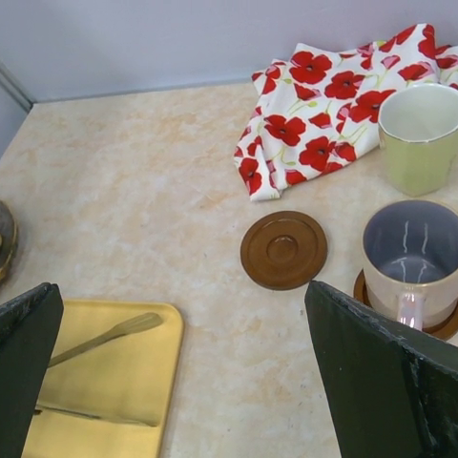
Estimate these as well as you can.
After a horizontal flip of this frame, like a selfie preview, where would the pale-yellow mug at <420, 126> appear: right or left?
Left
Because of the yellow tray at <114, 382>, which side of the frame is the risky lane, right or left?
Left
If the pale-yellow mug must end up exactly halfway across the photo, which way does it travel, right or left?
Left
